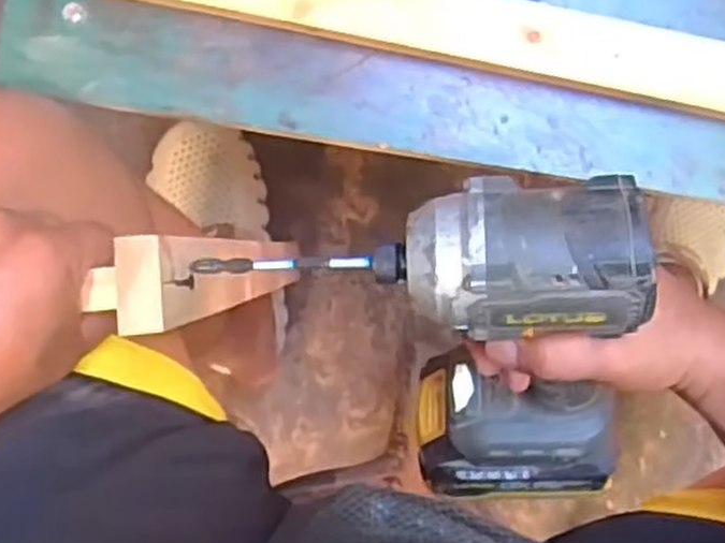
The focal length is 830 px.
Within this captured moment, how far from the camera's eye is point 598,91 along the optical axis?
1.572 ft

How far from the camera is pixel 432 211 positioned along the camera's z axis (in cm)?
34.5

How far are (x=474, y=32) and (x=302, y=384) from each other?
22.82 inches

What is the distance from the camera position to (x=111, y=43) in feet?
1.61

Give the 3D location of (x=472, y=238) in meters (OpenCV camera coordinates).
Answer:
(0.044, -0.014, 0.332)

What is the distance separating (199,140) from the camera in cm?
90.5

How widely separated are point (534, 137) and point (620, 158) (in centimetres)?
5.3

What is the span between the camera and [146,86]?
49.2 cm

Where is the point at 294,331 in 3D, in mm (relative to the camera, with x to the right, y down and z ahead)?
(-75, 65, 965)

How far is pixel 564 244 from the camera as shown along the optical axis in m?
0.33

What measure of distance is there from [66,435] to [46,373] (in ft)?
0.12

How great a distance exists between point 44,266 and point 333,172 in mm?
627

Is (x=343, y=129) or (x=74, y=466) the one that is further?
(x=343, y=129)

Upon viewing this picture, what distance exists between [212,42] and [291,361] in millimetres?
530

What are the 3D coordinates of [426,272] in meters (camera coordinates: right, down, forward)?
(0.027, 0.000, 0.338)

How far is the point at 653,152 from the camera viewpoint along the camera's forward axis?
47.9cm

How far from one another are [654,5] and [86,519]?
412 millimetres

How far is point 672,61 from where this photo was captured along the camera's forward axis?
462mm

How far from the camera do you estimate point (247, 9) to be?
468mm
